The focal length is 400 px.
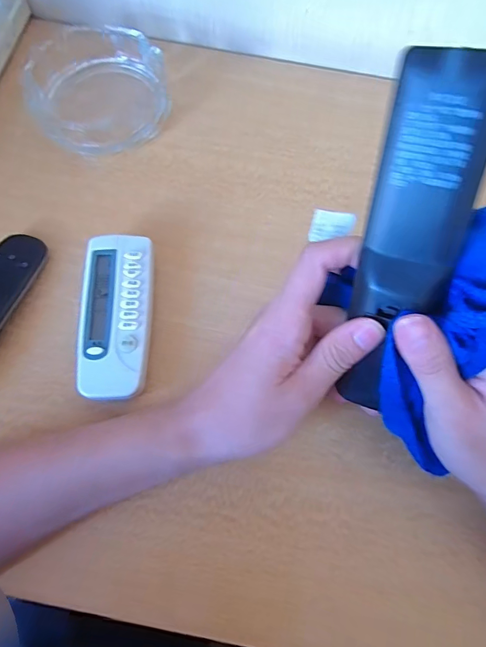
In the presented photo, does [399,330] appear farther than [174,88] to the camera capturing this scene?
No

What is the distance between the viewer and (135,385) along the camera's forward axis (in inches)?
10.19

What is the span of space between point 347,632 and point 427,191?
0.247m

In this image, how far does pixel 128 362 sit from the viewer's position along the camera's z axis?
26.1 centimetres

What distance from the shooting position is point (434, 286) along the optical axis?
0.191 metres

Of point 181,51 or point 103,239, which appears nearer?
point 103,239

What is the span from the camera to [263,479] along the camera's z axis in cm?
26.0

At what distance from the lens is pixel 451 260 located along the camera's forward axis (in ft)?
0.605

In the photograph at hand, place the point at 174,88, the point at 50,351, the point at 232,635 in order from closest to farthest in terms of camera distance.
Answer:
the point at 232,635 < the point at 50,351 < the point at 174,88

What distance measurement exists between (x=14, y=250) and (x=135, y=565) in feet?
0.754

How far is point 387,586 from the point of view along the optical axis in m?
0.240

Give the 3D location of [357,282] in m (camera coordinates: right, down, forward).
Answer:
(0.061, -0.022, 0.211)

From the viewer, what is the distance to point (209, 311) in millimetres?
293

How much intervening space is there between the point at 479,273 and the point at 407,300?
35mm

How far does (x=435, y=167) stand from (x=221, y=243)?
178mm

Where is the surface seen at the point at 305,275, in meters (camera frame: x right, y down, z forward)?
(0.032, -0.025, 0.205)

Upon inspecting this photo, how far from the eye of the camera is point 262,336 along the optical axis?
20.9cm

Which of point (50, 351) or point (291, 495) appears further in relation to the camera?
point (50, 351)

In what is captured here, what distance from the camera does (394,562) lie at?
0.244m

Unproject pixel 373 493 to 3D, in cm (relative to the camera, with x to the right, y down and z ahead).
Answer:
(8.5, 11.0, 25.8)

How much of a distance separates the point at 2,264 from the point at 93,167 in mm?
107

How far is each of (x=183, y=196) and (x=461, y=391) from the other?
0.248 metres

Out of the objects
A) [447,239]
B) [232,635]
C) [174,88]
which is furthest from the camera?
[174,88]
